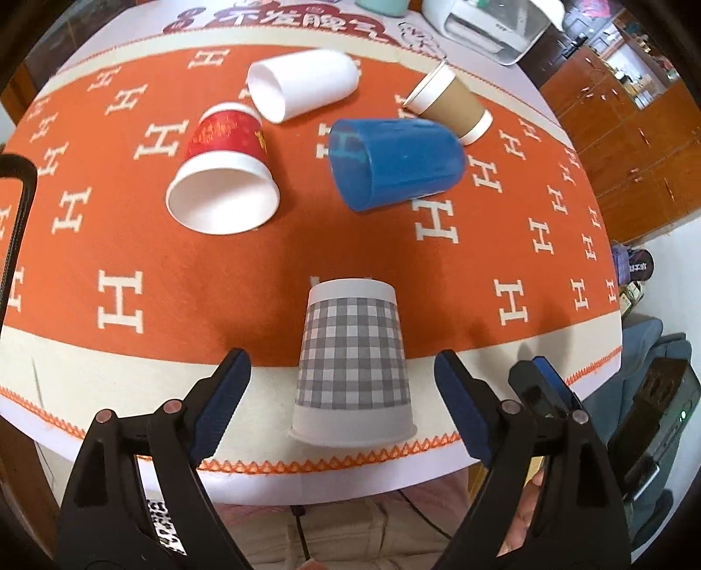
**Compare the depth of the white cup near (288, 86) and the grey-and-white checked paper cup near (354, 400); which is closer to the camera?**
The grey-and-white checked paper cup

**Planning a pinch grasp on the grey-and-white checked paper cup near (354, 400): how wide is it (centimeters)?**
Approx. 5.7 cm

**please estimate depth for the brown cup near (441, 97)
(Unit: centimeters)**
Approx. 22.0 cm

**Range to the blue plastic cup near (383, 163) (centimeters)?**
Approx. 16.5 cm

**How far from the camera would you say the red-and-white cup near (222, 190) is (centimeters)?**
Approx. 15.6 cm

